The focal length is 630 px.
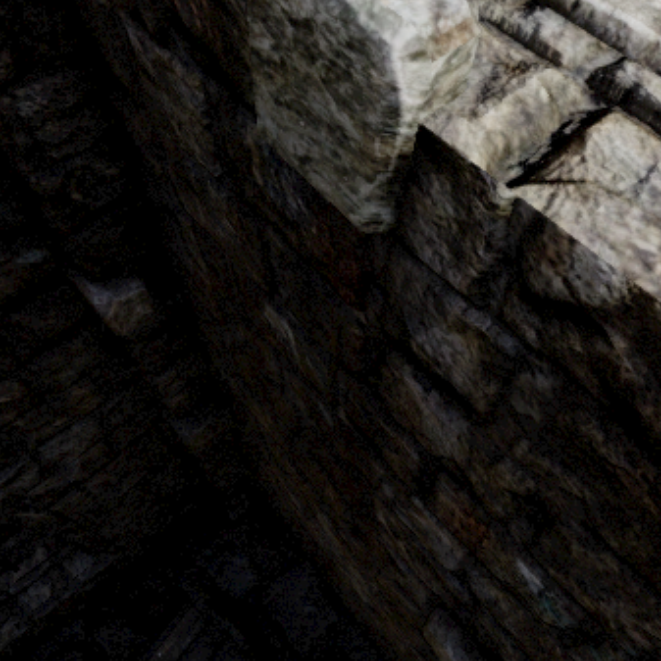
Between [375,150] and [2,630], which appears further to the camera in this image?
[2,630]

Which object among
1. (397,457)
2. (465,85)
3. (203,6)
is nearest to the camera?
(465,85)

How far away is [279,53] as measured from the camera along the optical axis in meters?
1.05

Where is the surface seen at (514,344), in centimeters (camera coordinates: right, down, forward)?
(34, 2, 114)

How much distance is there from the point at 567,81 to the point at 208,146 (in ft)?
3.33

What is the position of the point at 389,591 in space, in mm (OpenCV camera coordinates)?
(333, 1363, 3556)

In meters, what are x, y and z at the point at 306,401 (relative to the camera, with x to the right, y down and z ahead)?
(-0.09, 0.27, 2.64)

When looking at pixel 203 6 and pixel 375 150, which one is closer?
pixel 375 150

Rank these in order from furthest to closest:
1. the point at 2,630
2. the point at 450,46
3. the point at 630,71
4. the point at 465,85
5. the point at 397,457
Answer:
the point at 2,630 → the point at 397,457 → the point at 630,71 → the point at 465,85 → the point at 450,46

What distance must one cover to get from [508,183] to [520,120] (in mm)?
144

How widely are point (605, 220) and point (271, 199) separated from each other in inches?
36.5

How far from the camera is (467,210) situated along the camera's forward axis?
991 mm

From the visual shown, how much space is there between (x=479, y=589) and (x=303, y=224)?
5.15 ft

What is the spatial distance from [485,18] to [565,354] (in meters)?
0.63

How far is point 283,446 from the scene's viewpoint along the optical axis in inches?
138

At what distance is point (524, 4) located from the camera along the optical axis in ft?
3.64

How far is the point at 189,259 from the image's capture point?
8.85 ft

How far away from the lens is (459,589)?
257 cm

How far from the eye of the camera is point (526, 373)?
1175mm

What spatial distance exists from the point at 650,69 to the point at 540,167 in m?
0.36

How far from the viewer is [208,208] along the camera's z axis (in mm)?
2045

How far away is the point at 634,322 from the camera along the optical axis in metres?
0.86
